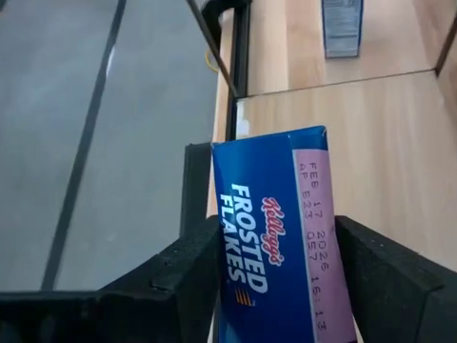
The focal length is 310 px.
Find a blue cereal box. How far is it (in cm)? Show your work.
Location: (285, 300)
Endpoints: (222, 238), (334, 234)
Span in pixels = sqrt((334 - 222)**2 + (238 - 234)**2) = 112 px
Physical span ~ 3.2 cm
Distance from the camera = focal length * physical span / span in pixels = 310 * 3.2 / 112 = 8.9 cm
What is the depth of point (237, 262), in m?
0.088
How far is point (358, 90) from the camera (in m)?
0.302
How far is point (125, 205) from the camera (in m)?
1.395
